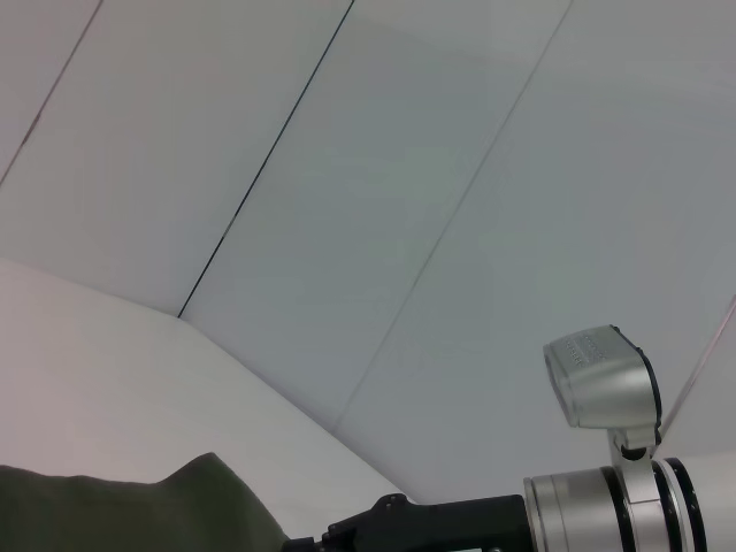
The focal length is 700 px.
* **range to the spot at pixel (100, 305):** 39.8 in
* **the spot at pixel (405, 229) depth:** 42.1 in
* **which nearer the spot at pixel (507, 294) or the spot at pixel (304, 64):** The spot at pixel (507, 294)
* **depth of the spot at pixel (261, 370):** 44.7 in
